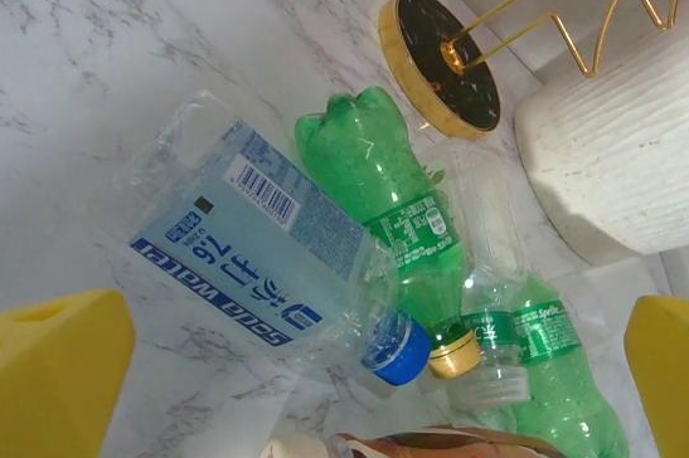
* **pre-approach TCP alignment for the brown bottle at pixel <433, 451>:** 2.4 cm right, 14.1 cm down
* **the blue-label bottle at pixel <243, 235> distance (gripper tips):** 9.5 cm
